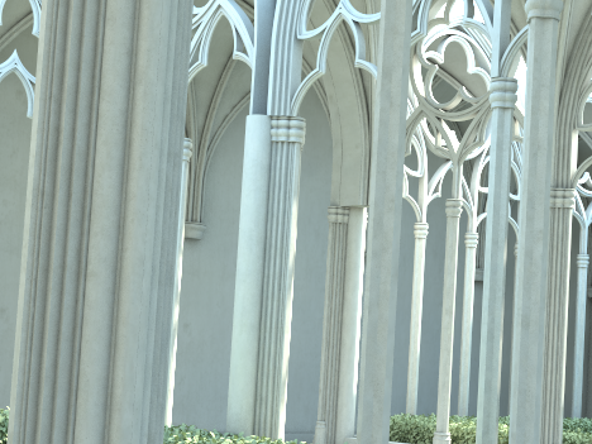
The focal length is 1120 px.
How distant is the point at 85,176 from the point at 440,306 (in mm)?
20625

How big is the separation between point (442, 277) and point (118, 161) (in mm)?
20653

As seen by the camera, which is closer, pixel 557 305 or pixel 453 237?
pixel 557 305

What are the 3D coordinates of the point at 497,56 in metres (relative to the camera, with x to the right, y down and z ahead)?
(1.66, -1.36, 9.22)

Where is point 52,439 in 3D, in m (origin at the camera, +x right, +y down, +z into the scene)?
(-0.96, 0.86, 4.50)

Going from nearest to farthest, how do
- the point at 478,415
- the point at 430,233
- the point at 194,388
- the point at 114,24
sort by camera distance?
the point at 114,24 < the point at 478,415 < the point at 194,388 < the point at 430,233

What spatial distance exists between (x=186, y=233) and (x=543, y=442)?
8.62 metres

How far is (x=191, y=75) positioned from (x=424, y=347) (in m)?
13.1

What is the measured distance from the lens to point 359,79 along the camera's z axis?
1693cm

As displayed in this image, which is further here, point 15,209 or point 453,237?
point 15,209

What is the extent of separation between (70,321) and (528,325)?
309 cm

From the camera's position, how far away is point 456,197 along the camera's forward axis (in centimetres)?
1573

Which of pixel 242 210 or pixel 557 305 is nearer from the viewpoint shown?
pixel 242 210

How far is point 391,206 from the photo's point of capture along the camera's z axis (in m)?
5.87

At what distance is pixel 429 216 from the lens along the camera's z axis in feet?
81.0

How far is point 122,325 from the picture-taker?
4.54 m

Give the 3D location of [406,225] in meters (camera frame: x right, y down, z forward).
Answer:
(2.39, 0.08, 24.19)

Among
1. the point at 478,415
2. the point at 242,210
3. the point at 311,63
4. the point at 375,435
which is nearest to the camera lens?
the point at 375,435

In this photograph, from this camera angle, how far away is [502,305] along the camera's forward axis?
29.5ft

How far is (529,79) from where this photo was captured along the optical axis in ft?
22.4

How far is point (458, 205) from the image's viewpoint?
1563 centimetres

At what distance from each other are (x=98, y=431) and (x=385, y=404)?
1.76 meters

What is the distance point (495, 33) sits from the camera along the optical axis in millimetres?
9274
